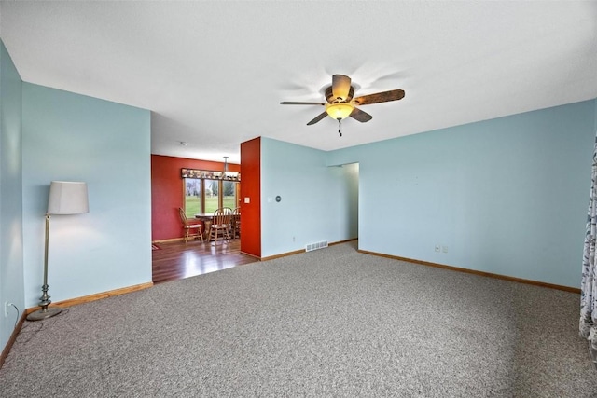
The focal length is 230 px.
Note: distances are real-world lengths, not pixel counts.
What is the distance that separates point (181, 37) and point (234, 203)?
6.87 meters

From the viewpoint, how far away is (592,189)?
2150 mm

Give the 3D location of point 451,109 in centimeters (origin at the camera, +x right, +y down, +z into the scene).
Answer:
(215, -125, 329)

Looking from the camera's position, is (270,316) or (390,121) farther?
(390,121)

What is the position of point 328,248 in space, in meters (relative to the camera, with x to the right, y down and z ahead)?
(0.74, 1.21, 5.75)

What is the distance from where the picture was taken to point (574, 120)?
3066 millimetres

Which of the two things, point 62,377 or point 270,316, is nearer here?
point 62,377

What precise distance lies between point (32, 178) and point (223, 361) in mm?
2833

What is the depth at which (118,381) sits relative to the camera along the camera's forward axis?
157 centimetres

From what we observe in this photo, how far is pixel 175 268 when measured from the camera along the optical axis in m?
4.16

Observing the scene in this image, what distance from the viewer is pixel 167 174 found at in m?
6.90

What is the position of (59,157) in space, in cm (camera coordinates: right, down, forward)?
(-273, -48, 268)

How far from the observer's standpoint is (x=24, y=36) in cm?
182

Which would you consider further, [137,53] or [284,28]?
[137,53]

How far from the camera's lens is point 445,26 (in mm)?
1696

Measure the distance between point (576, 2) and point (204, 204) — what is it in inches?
314

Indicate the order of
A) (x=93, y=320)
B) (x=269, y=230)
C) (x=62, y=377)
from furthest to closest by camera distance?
(x=269, y=230) → (x=93, y=320) → (x=62, y=377)

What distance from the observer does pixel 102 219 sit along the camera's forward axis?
2928mm

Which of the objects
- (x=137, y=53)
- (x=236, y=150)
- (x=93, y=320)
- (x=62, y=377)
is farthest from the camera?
(x=236, y=150)

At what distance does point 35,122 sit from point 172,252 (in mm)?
3577

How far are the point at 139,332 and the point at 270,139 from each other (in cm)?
378

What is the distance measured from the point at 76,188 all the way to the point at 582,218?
6055mm

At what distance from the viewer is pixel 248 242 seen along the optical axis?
509 cm
